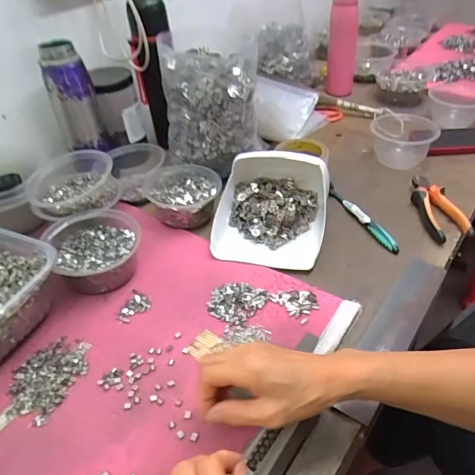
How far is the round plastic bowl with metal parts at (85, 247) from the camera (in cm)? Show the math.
Endpoints: (41, 238), (141, 238)
True size ≈ 12.8 cm
Size in pixels = 141 − 41 = 100 px
Focal length ≈ 420 px
Depth = focal length × true size ÷ size in pixels = 420 × 12.8 ÷ 100 = 53.8 cm
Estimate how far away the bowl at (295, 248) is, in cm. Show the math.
Endpoints: (272, 150), (273, 269)
True size ≈ 16.8 cm
Size in pixels = √((273 − 272)² + (269 − 150)²) = 119 px
Depth = focal length × true size ÷ size in pixels = 420 × 16.8 ÷ 119 = 59.3 cm
